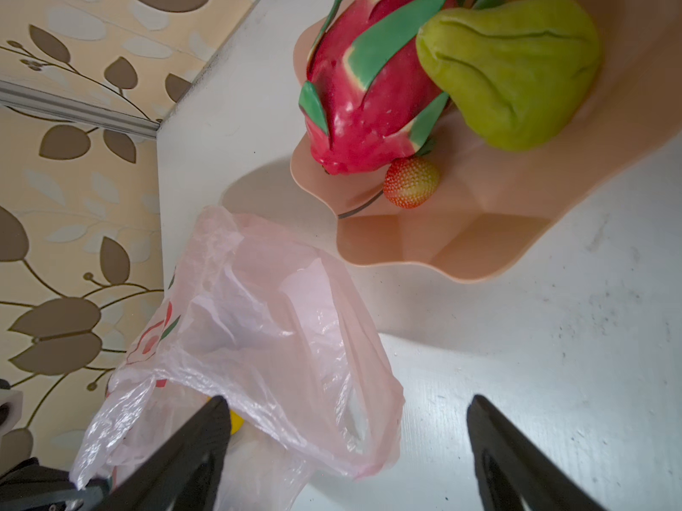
Question: Would you say the plate seen at (483,238) sits under 10 in away from the camera? True or false?
Answer: true

Question: Report the depth value at the spot at pixel (442,479). I need it in inches. Use a full sentence.
Answer: The image puts the spot at pixel (442,479) at a depth of 9.4 in.

Question: Tell me how far into the scene the spot at pixel (491,412) sits, measured from the camera. I need it in inches. Use a full sentence.
Answer: The depth of the spot at pixel (491,412) is 3.3 in.

Question: Range to the spot at pixel (605,239)? I need it in inches. Use a full sentence.
Answer: The spot at pixel (605,239) lies at roughly 6.5 in from the camera.

